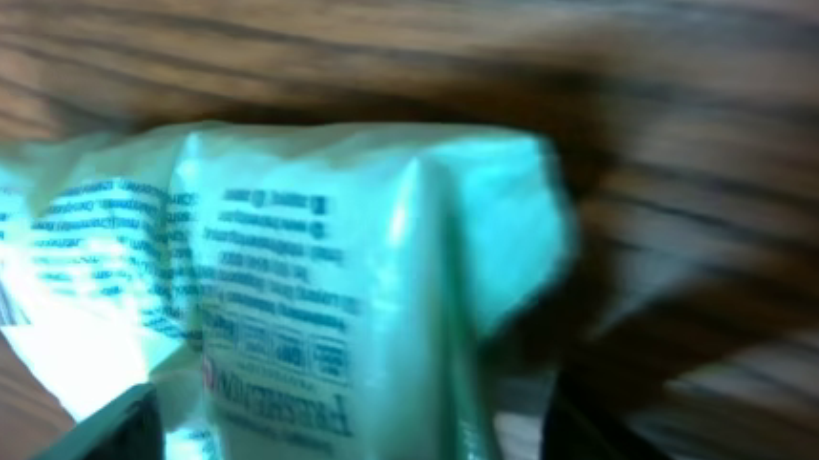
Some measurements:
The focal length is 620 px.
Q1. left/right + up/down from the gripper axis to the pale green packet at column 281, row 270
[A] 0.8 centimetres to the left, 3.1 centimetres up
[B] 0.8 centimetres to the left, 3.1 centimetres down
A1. A

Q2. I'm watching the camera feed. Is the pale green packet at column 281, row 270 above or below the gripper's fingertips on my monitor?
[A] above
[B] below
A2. A

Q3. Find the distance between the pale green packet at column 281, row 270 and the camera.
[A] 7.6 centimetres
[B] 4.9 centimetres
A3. A

